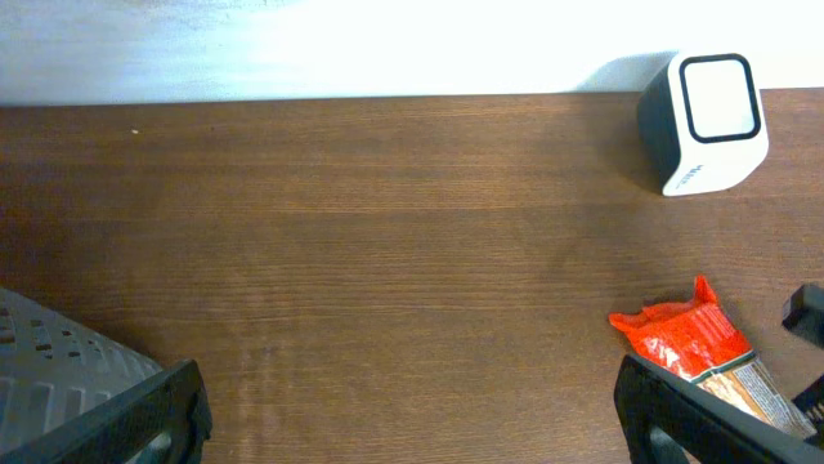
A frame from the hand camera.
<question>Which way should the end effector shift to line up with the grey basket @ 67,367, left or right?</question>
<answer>Left</answer>
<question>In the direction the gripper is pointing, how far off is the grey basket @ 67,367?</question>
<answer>0.093 m</answer>
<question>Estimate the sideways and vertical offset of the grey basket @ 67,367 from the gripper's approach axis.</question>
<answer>Left 0.181 m, down 0.087 m</answer>
